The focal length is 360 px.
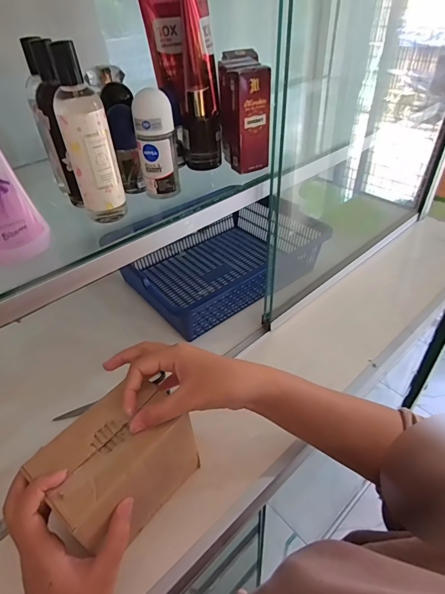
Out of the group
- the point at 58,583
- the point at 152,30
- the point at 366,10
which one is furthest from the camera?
the point at 366,10

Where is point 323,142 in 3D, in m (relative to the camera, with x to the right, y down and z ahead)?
(0.487, -0.748, 1.748)

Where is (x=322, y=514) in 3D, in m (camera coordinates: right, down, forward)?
(0.349, 0.761, 1.264)

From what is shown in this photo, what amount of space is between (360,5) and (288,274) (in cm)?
125.7

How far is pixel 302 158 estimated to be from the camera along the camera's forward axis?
1.874m

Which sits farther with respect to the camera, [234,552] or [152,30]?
[234,552]

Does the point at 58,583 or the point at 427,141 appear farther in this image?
the point at 427,141

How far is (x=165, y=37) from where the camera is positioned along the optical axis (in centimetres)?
45.7

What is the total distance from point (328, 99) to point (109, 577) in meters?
1.795

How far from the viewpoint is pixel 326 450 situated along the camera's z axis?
40.1 cm

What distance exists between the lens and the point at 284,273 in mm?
748

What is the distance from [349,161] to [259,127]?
1560 millimetres

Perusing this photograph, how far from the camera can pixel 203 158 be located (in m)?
0.456

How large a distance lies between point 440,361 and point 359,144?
117.5cm

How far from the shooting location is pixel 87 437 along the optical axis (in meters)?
0.335

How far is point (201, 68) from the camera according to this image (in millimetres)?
446

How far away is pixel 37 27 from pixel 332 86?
137.2 cm

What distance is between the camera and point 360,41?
143.5 cm

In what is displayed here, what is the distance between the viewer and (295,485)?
1.306m

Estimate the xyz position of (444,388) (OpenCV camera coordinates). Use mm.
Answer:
(1089, 450, 1773)

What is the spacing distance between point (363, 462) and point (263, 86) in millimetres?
430

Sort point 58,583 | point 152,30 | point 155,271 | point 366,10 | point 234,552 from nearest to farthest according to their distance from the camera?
1. point 58,583
2. point 152,30
3. point 234,552
4. point 155,271
5. point 366,10

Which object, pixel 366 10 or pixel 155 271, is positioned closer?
pixel 155 271
